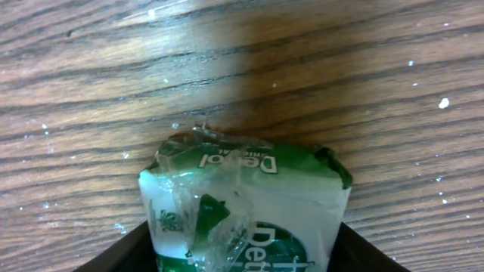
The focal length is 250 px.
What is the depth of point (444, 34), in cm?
6.8
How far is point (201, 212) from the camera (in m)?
0.064
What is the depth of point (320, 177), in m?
0.062
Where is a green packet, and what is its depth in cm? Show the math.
Position in the image: (246, 196)
Edges: (143, 199), (347, 199)
Apparent span = 347 - 143 = 204 px
Physical span: about 5.4 cm
Distance = focal length * physical span / apparent span = 250 * 5.4 / 204 = 6.6 cm
